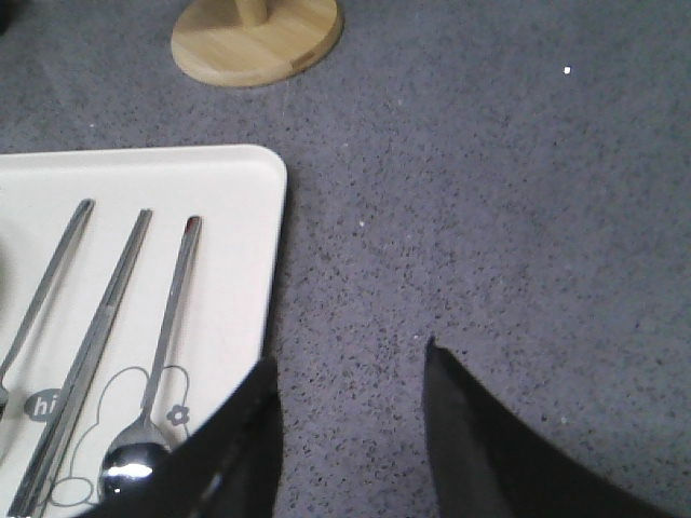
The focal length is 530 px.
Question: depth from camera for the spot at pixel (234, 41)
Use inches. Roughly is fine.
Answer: 18in

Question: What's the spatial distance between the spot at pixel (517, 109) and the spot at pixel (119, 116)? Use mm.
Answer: 308mm

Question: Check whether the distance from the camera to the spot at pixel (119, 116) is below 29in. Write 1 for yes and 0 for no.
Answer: 1

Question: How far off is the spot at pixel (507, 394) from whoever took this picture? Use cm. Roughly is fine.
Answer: 27cm

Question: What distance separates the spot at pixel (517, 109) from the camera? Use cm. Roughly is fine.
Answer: 39cm

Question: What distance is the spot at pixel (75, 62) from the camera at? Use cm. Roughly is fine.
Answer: 48cm

